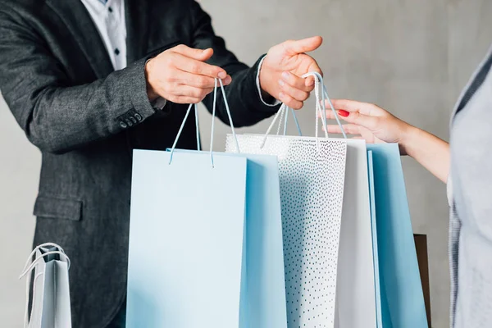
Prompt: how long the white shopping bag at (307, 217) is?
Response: Somewhere around 0.45 metres.

